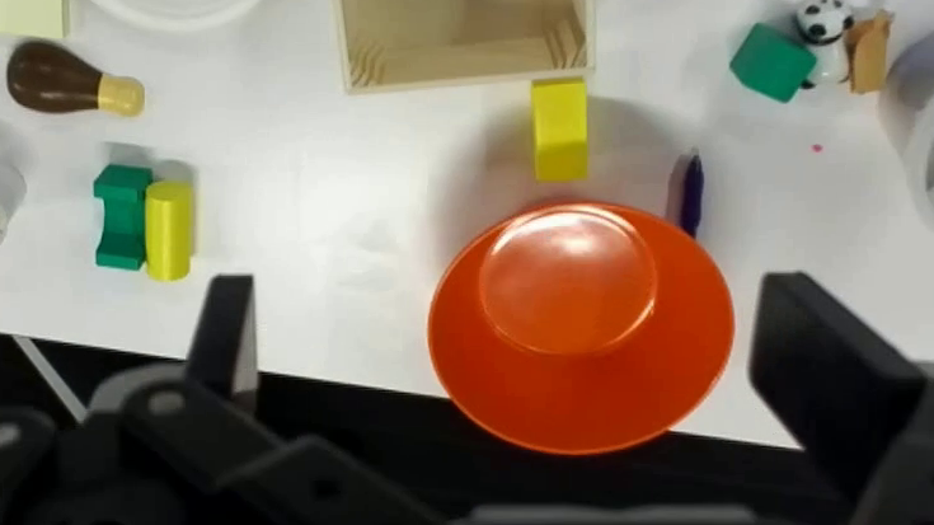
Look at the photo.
### Grasp planning: width of the green block at [770, 65]?
0.038 meters

### The yellow block at [167, 192] or the green block at [770, 65]: which one is nearer the camera?
The green block

### The green block at [770, 65] to the yellow block at [167, 192], how far?
0.363 meters

